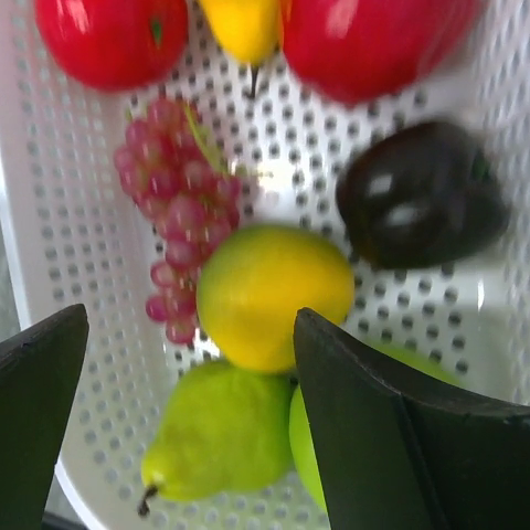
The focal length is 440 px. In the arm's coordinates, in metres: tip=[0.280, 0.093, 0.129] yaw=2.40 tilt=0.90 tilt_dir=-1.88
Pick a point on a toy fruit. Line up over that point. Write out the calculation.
Toy fruit: pixel (114, 44)
Going straight down, the gripper lands at: (236, 298)
Offset right in the image: about -0.067 m
Offset up in the image: about 0.120 m
Image right, in the arm's axes = (cos(yaw), sin(yaw)) = (cos(2.40), sin(2.40)) = (-0.737, 0.675)
Image up, in the arm's axes = (-sin(yaw), cos(yaw)) = (-0.675, -0.737)
Move = offset right * image right + offset up * image up = -0.067 * (-0.737, 0.675) + 0.120 * (-0.675, -0.737) = (-0.032, -0.134) m
Goal = tip + move = (0.280, 0.093) + (-0.032, -0.134) = (0.248, -0.041) m
Distance to move = sqrt((-0.032)^2 + (-0.134)^2) = 0.138 m
Already lined up (within 0.02 m)? 0.138 >= 0.02, so no
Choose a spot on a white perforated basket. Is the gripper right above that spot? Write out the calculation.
White perforated basket: pixel (80, 245)
Going straight down, the gripper lands at: (236, 298)
Offset right in the image: about -0.110 m
Offset up in the image: about 0.020 m
Image right, in the arm's axes = (cos(yaw), sin(yaw)) = (cos(2.40), sin(2.40)) = (-0.737, 0.675)
Image up, in the arm's axes = (-sin(yaw), cos(yaw)) = (-0.675, -0.737)
Move = offset right * image right + offset up * image up = -0.110 * (-0.737, 0.675) + 0.020 * (-0.675, -0.737) = (0.068, -0.089) m
Goal = tip + move = (0.280, 0.093) + (0.068, -0.089) = (0.348, 0.004) m
Distance to move = sqrt(0.068^2 + (-0.089)^2) = 0.112 m
Lined up (within 0.02 m)? 0.112 >= 0.02, so no
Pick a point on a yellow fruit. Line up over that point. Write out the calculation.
Yellow fruit: pixel (272, 271)
Going straight down, the gripper lands at: (236, 298)
Offset right in the image: about 0.015 m
Offset up in the image: about 0.013 m
Image right, in the arm's axes = (cos(yaw), sin(yaw)) = (cos(2.40), sin(2.40)) = (-0.737, 0.675)
Image up, in the arm's axes = (-sin(yaw), cos(yaw)) = (-0.675, -0.737)
Move = offset right * image right + offset up * image up = 0.015 * (-0.737, 0.675) + 0.013 * (-0.675, -0.737) = (-0.020, 0.001) m
Goal = tip + move = (0.280, 0.093) + (-0.020, 0.001) = (0.260, 0.094) m
Distance to move = sqrt((-0.020)^2 + 0.001^2) = 0.02002 m
Already lined up (within 0.02 m)? 0.02002 >= 0.02, so no
